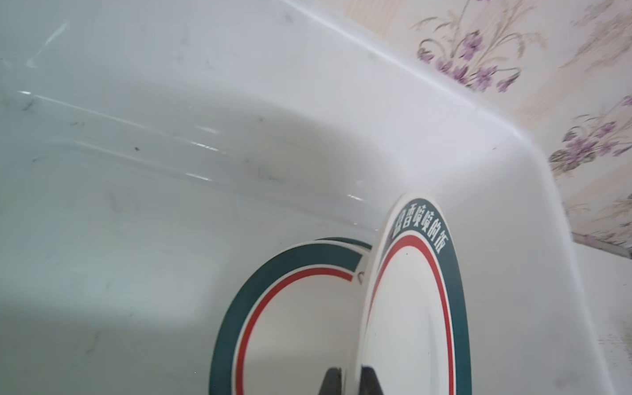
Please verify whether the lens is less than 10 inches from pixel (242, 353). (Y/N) Y
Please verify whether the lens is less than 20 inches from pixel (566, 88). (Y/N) Y
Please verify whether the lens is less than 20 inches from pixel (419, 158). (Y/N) Y
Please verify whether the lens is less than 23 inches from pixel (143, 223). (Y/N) Y
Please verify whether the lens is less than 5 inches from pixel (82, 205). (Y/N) N
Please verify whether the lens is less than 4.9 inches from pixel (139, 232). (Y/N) N
